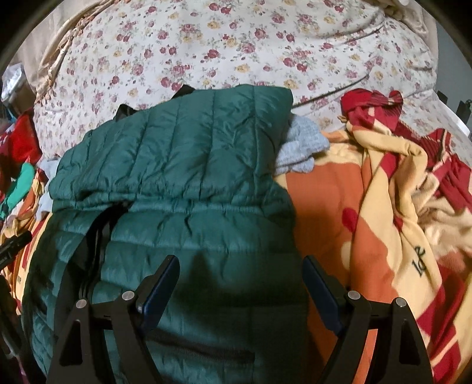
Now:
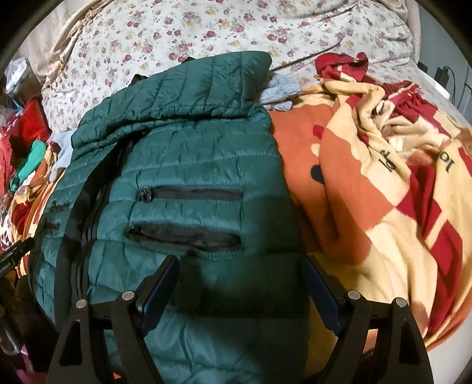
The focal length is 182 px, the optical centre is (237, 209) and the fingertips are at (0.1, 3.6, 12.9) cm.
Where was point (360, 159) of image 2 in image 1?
[394, 268]
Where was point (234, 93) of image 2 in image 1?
[244, 169]
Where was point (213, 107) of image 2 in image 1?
[213, 192]
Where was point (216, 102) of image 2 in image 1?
[218, 185]
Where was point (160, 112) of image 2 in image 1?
[140, 189]
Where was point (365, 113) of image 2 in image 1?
[408, 196]
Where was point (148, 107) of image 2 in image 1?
[125, 176]
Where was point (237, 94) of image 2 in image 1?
[248, 170]
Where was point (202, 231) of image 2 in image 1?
out of view
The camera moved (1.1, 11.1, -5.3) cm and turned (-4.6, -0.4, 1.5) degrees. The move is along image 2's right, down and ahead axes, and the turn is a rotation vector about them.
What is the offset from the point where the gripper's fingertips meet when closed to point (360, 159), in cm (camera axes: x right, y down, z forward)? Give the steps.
Match in image 1: (394, 268)
Lens distortion: too large to triangulate
Depth by eye ≈ 19.2 cm
Right of the camera ≈ 16.0 cm
Down from the camera ≈ -6.4 cm
From the fingertips = (right, down, depth) − fingertips = (16.0, -6.4, 19.2) − (0.1, 3.6, 12.9) = (15.9, -10.0, 6.3) cm
If I closed now, would that point be between the fingertips? no
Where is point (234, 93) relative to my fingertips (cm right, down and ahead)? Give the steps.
Match in image 1: (244, 169)
Lens distortion: too large to triangulate
Depth by eye ≈ 22.1 cm
Right of the camera ≈ -0.5 cm
Down from the camera ≈ -16.4 cm
From the fingertips = (right, down, depth) − fingertips = (-0.5, -16.4, 22.1) − (0.1, 3.6, 12.9) = (-0.6, -20.0, 9.2) cm
If I closed now, would that point be between the fingertips? no
